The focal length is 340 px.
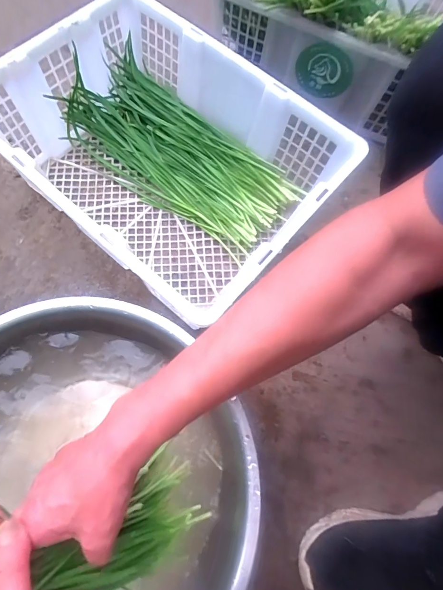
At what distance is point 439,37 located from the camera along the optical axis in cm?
24.4

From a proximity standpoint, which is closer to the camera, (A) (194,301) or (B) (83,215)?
(B) (83,215)

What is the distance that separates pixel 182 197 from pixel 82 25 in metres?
0.29

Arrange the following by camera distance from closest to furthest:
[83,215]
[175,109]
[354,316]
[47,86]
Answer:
[354,316] → [83,215] → [47,86] → [175,109]

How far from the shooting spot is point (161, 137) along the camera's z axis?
0.60 metres

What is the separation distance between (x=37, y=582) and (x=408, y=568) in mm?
385

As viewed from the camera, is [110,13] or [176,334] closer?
[176,334]

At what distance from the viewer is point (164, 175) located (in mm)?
586

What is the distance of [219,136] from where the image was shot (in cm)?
58.7

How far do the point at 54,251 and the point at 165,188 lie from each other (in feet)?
0.70

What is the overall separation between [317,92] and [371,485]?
65.4cm

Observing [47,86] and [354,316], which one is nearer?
[354,316]

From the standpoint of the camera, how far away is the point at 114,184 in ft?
1.95

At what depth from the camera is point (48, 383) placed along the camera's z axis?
439mm

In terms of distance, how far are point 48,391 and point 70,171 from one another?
1.255 feet

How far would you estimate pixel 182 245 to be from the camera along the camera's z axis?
57.6 centimetres

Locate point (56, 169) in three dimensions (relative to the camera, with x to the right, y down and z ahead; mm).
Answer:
(-295, -222, 588)

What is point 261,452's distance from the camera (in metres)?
0.48

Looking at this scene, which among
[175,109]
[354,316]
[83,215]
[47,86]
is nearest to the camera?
[354,316]

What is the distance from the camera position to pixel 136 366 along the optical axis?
46.3cm

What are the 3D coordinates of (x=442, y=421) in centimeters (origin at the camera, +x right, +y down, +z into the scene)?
(32.7, 18.9, 53.4)

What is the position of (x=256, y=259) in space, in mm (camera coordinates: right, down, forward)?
(40, -43, 414)

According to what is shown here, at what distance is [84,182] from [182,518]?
1.745 ft
